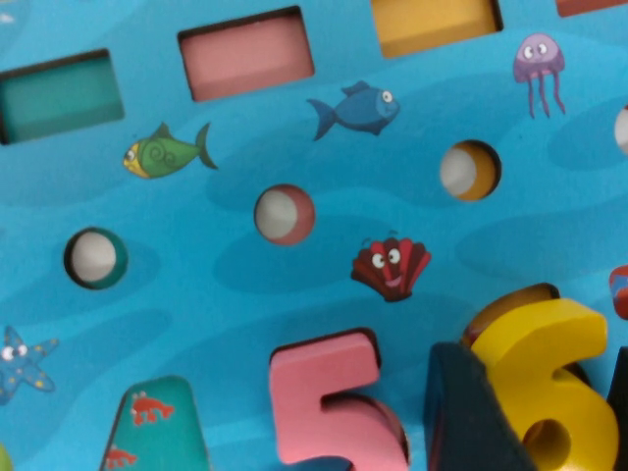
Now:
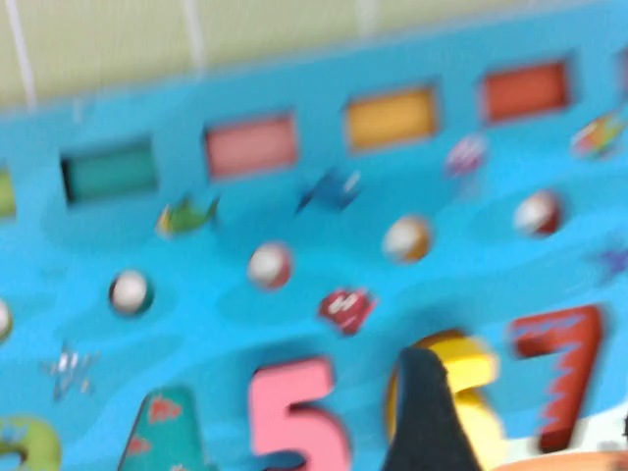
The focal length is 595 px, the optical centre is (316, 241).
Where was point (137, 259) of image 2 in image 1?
[101, 213]
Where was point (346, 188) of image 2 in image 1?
[380, 107]
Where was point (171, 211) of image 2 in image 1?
[142, 149]
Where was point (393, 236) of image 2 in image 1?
[448, 168]
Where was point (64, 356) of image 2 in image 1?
[7, 347]
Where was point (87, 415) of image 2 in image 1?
[46, 426]
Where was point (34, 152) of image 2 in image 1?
out of view
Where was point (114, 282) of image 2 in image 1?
[71, 245]
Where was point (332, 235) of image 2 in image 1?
[365, 171]
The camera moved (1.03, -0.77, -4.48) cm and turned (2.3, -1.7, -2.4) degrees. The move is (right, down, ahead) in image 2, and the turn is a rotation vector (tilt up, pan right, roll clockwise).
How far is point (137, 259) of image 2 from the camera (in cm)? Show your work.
In image 1: (101, 213)
Lens distortion: small
Corrected for the turn = (101, 213) rotated by (-2.3, 1.7, 2.4) degrees = (122, 229)
Shift in y = 229 - 259 = -30 px
Pixels from centre = 229 - 241 = -12 px
Depth = (focal length × move down - pixels from centre × move ahead) / shift = (595 × (-0.77) - (-12) × (-4.48)) / (-30) = (-458.15 - 53.76) / (-30) = -511.91 / (-30) = 17.1 cm
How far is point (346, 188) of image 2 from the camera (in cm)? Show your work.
In image 1: (380, 107)
Lens distortion: small
Corrected for the turn = (380, 107) rotated by (-2.3, 1.7, 2.4) degrees = (402, 135)
Shift in x = 402 - 346 = 56 px
Pixels from centre = 402 - 316 = 86 px
Depth = (focal length × move right - pixels from centre × move ahead) / shift = (595 × 1.03 - 86 × (-4.48)) / 56 = (612.85 - (-385.28)) / 56 = 998.13 / 56 = 17.8 cm
